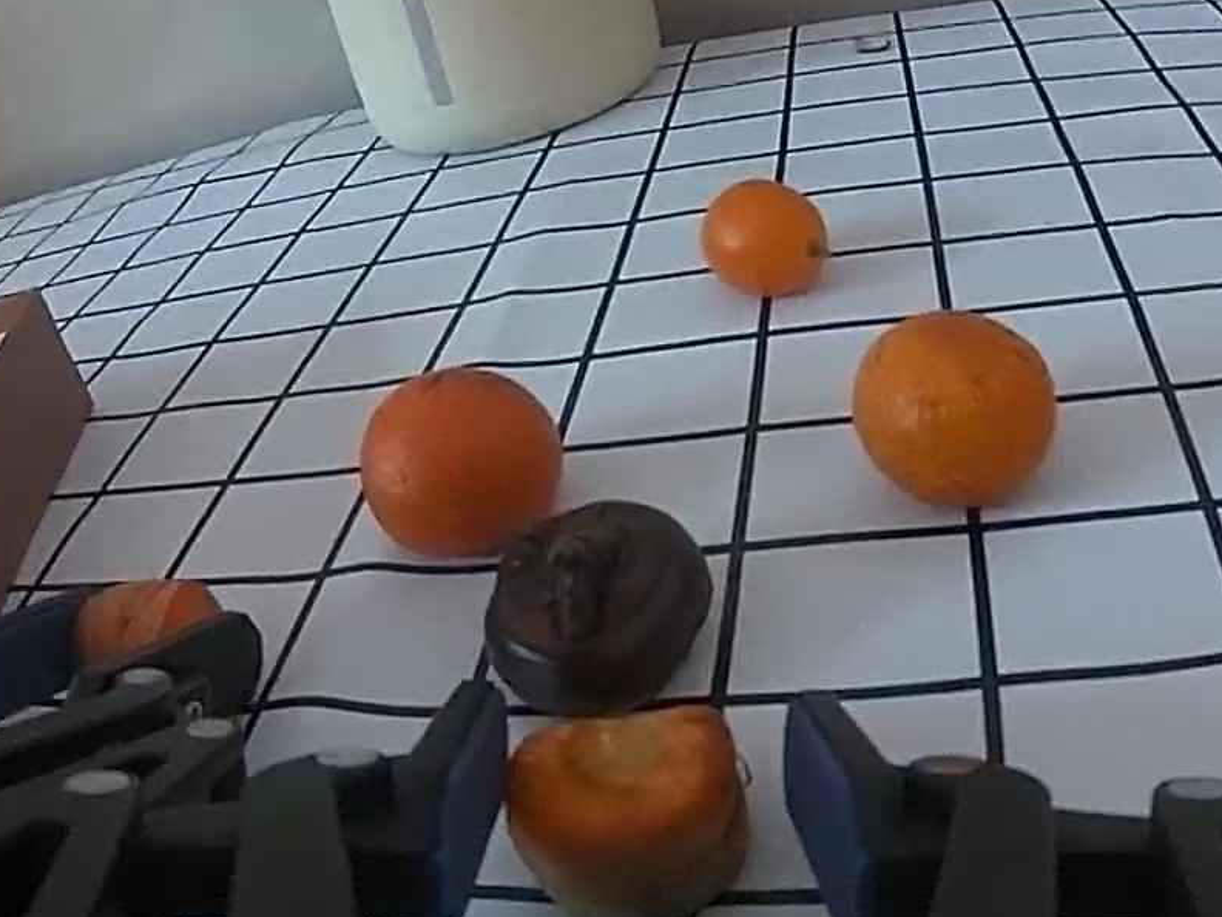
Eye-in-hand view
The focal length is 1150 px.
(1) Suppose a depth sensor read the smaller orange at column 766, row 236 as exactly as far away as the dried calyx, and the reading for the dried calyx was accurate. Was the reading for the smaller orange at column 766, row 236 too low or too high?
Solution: Too low
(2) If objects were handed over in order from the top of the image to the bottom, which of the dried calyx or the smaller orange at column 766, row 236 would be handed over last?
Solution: The dried calyx
